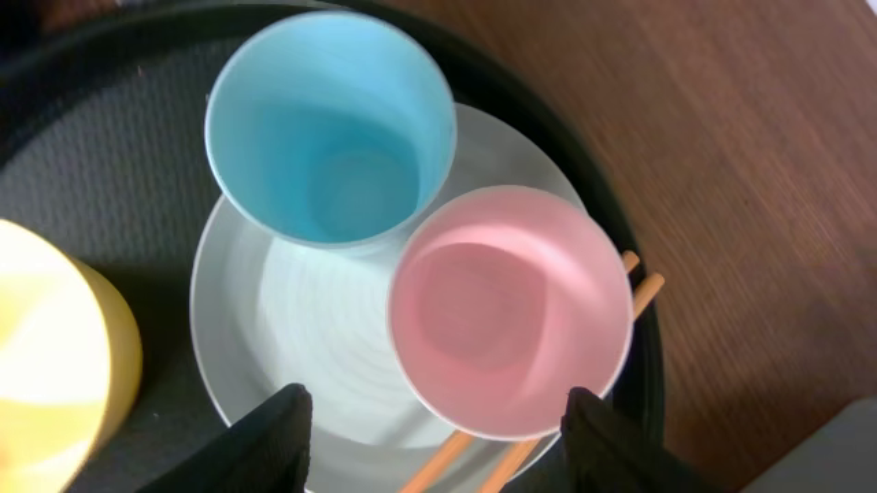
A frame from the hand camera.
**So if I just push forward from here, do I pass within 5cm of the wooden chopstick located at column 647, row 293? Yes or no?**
No

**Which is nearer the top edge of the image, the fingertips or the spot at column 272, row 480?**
The fingertips

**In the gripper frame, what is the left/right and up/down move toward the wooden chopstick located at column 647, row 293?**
Right by 9.7cm and down by 3.3cm

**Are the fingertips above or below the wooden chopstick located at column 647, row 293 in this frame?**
Below

